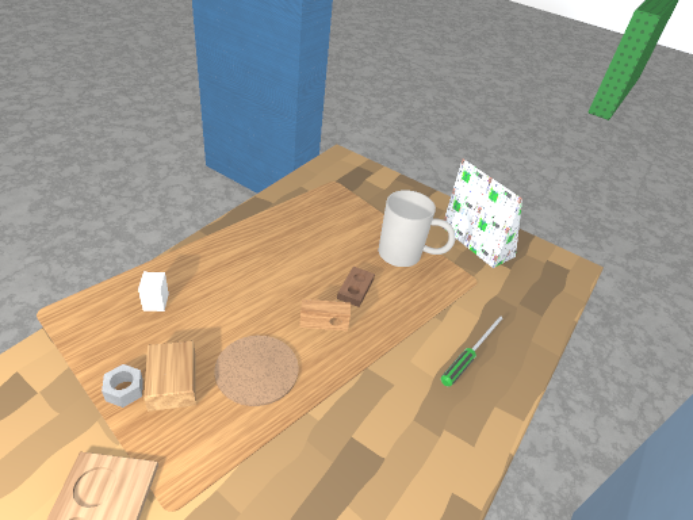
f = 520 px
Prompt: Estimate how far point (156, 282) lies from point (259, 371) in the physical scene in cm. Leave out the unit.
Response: 18

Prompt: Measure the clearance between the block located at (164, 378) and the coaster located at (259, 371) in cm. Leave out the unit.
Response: 2

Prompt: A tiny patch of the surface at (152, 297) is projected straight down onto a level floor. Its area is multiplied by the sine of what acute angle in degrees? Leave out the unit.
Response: 0

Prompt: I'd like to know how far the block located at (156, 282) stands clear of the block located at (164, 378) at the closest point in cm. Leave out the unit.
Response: 8

